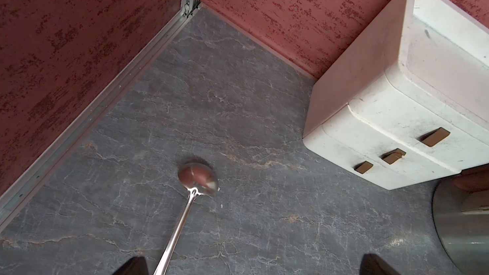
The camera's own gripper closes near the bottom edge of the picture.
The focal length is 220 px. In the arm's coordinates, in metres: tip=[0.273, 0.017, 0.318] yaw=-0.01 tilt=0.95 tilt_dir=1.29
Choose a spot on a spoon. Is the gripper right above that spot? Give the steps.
Spoon: pixel (197, 177)
Going straight down, the gripper lands at: (188, 255)
Gap right in the picture ≈ 0.000 m
Gap up in the picture ≈ 0.110 m
Picture right, in the arm's axes = (cos(yaw), sin(yaw)) = (cos(-0.01), sin(-0.01)) = (1.000, -0.010)
Picture up, in the arm's axes = (-sin(yaw), cos(yaw)) = (0.010, 1.000)
Move = gap right · picture right + gap up · picture up = 0.000 · (1.000, -0.010) + 0.110 · (0.010, 1.000) = (0.001, 0.110) m
New position = tip + move = (0.273, 0.017) + (0.001, 0.110) = (0.274, 0.127) m
Distance to move = √(0.001² + 0.110²) = 0.110 m
Lined up (within 0.02 m)? 0.110 ≥ 0.02, so no
